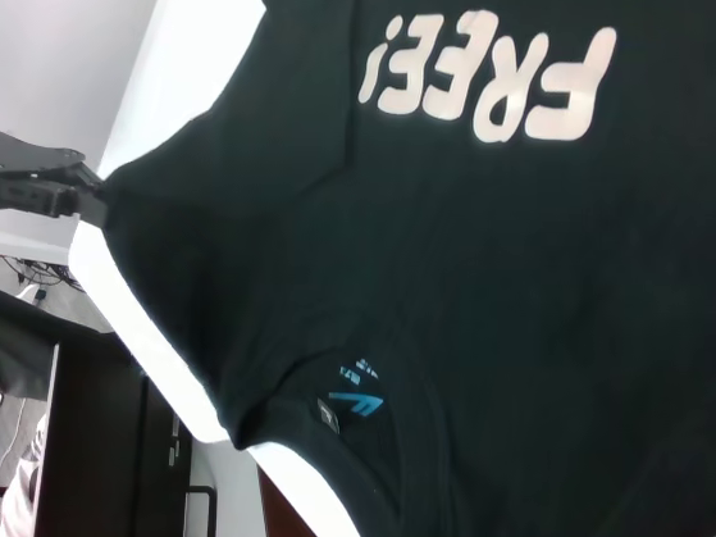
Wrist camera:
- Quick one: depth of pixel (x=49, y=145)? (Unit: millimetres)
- 870 millimetres
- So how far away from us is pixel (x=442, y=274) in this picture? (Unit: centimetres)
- 34.9 centimetres
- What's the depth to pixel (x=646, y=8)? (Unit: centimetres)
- 30.1 centimetres
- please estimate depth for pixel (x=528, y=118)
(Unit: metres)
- 0.333 metres
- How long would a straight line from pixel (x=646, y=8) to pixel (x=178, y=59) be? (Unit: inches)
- 19.6 inches
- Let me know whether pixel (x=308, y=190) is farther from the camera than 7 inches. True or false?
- true
